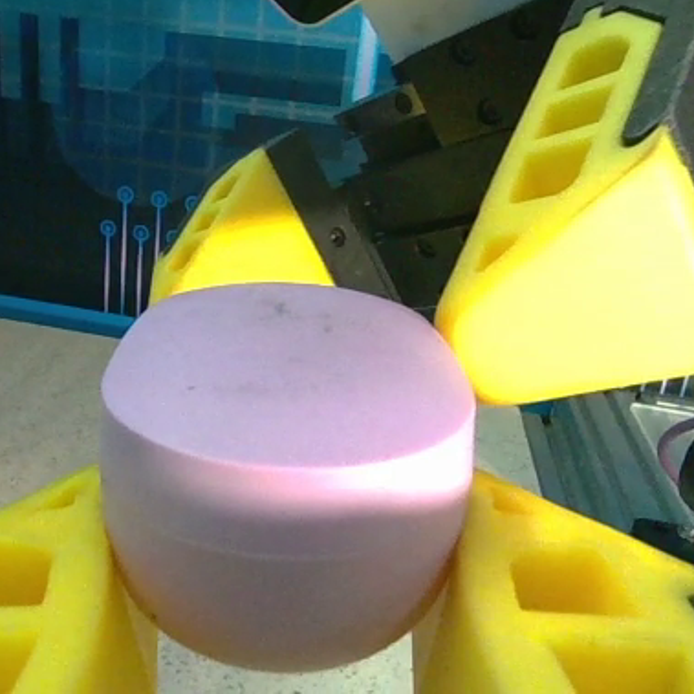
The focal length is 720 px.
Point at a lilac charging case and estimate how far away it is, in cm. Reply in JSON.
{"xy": [288, 436], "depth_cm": 6.2}
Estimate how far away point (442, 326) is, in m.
0.095
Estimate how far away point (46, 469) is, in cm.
50.9
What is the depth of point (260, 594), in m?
0.062
